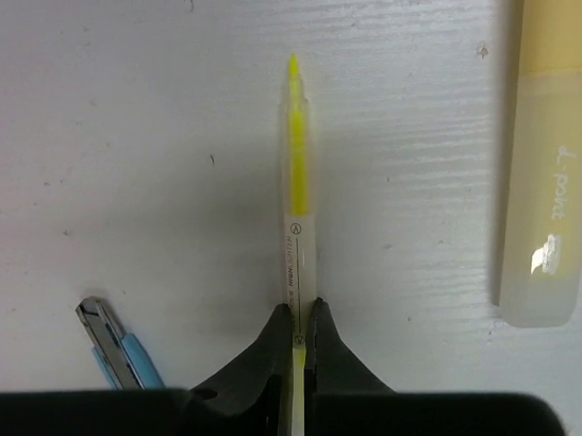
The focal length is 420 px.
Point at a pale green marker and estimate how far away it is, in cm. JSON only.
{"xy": [558, 160], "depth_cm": 11.6}
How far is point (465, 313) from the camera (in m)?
0.148
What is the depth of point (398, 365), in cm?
15.7
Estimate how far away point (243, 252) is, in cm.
14.4
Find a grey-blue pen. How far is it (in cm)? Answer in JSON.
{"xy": [121, 349], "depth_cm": 15.6}
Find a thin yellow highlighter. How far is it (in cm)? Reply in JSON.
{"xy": [298, 203], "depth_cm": 13.5}
